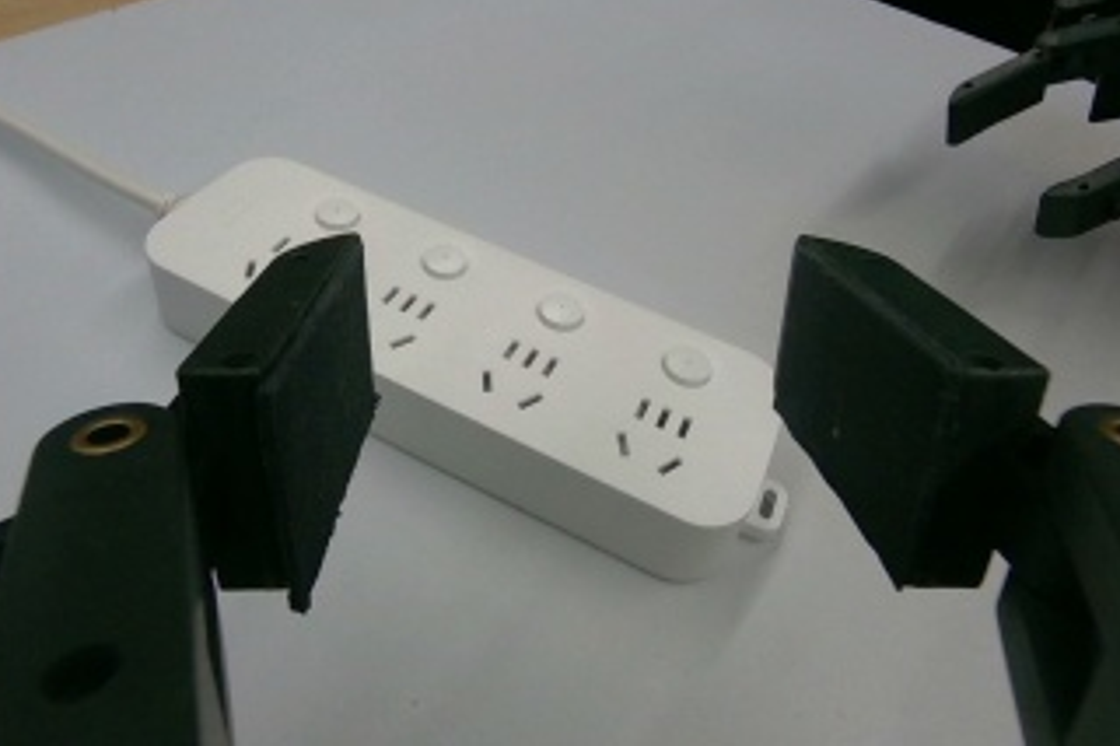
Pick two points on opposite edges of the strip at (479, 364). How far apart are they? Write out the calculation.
Physical size ~ 21.7 cm
Edges: (157, 221), (787, 501)
Size in pixels = sqrt((787 - 157)**2 + (501 - 221)**2) = 689 px
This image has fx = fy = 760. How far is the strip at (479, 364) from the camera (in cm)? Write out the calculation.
Depth = focal length * physical size / size in pixels = 760 * 21.7 / 689 = 23.9 cm
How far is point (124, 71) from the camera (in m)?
0.36
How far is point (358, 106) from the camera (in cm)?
36.1
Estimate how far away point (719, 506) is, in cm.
19.8
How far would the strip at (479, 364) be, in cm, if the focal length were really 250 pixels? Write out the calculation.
Depth = focal length * physical size / size in pixels = 250 * 21.7 / 689 = 7.9 cm
